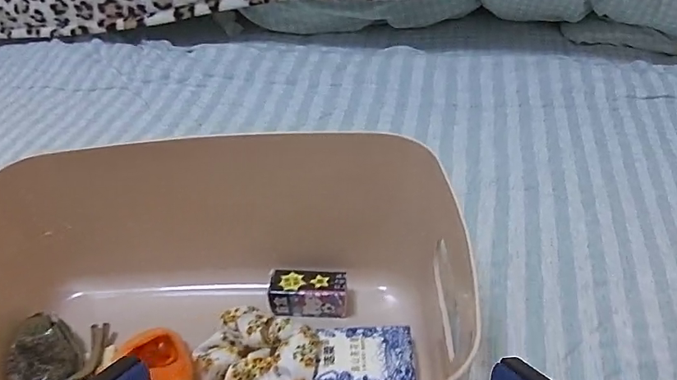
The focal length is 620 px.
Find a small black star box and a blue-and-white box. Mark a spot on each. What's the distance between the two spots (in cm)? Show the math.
Small black star box: pixel (310, 292), depth ≈ 38.9 cm
Blue-and-white box: pixel (366, 360), depth ≈ 34.5 cm
Offset across the image ≈ 4.8 cm
Depth offset = 38.9 - 34.5 = 4.4 cm
Distance = sqrt(offset across the image^2 + depth offset^2) = sqrt(4.8^2 + 4.4^2) = 6.5 cm
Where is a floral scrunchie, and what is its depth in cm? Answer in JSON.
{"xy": [263, 350], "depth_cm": 35.2}
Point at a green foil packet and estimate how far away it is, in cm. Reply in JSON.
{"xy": [41, 347], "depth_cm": 35.5}
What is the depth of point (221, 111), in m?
0.607
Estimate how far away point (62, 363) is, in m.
0.354
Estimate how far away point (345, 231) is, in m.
0.399
